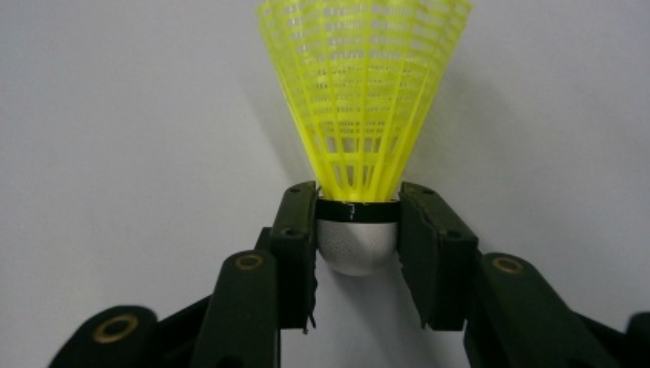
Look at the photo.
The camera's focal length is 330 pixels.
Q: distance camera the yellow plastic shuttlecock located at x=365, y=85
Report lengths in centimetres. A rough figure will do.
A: Roughly 7 cm.
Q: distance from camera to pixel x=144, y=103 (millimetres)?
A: Roughly 150 mm from the viewpoint.
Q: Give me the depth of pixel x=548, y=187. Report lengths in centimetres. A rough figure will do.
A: Roughly 11 cm.
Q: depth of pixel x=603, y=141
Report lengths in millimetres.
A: The depth is 112 mm.
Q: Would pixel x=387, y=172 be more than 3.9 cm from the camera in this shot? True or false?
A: true
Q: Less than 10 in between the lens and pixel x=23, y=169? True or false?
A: true
